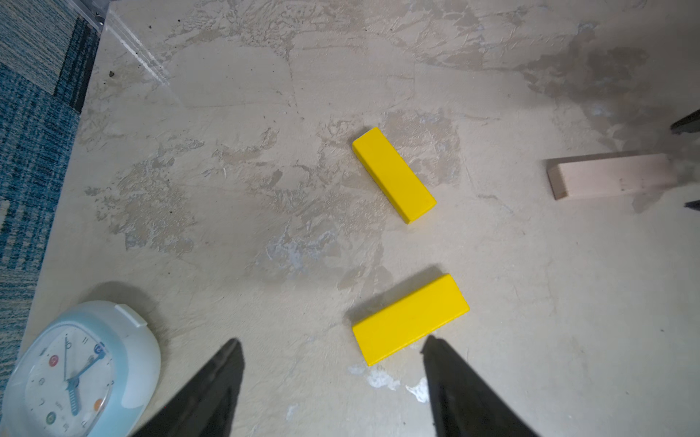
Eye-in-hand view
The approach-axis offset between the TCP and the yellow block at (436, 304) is 8.2 cm.
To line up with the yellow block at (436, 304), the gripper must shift right.
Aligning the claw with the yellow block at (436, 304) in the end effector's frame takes 7.6 cm right and 6.2 cm down.
